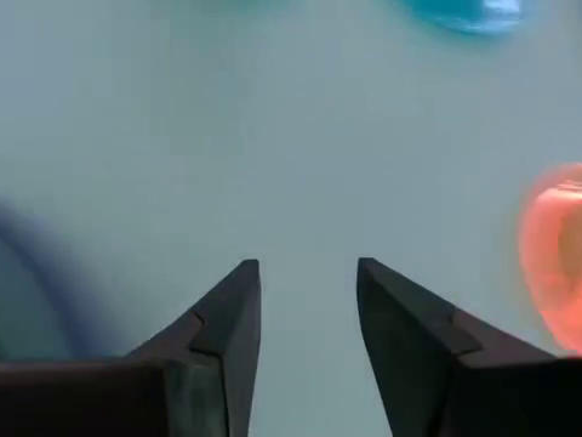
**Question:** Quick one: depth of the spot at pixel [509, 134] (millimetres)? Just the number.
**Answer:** 274

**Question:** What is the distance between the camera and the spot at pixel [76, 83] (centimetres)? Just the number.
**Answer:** 19.0

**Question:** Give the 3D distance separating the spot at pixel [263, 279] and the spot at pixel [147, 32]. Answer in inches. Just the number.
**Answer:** 5.8

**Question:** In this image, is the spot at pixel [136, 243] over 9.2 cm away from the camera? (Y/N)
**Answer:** Y

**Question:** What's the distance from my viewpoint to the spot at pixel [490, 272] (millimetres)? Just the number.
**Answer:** 239

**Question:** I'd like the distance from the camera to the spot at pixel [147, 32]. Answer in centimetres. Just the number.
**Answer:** 20.9

